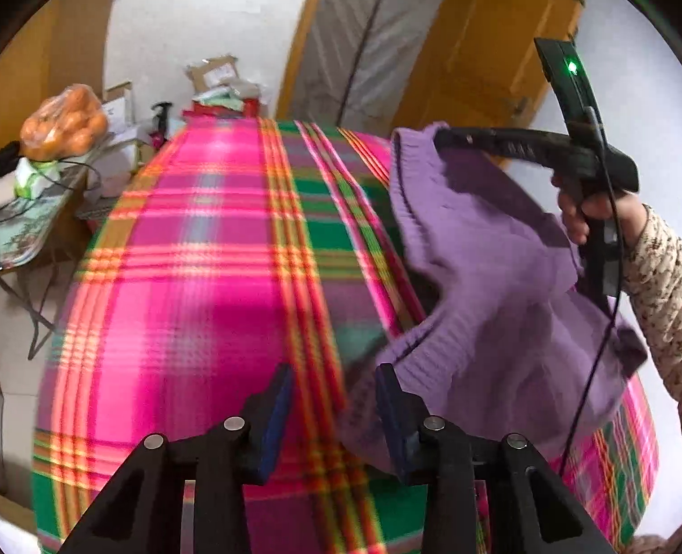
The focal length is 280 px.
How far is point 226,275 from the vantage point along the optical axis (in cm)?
17.6

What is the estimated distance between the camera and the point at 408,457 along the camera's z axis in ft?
0.21

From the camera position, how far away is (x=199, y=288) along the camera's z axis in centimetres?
16.3

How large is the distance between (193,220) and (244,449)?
0.631 feet

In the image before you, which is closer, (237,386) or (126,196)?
(237,386)

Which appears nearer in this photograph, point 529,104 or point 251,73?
point 529,104

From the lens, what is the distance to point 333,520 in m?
0.09

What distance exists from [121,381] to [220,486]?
0.11m

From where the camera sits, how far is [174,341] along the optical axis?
134mm

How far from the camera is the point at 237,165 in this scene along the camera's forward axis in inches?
11.08

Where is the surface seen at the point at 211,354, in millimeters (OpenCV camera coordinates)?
(-71, 41, 137)

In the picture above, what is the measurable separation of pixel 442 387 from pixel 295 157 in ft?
1.01

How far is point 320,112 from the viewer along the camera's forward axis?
5.106 ft

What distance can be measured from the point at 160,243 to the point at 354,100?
179.1 centimetres

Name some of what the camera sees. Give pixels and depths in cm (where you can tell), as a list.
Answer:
- plaid bed (196,278): 16.7 cm
- purple sweater (488,278)

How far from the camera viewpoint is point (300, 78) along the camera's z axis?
4.403 ft

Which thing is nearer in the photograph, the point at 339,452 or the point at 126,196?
the point at 339,452

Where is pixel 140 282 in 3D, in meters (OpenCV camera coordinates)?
(-0.134, 0.001, 0.150)
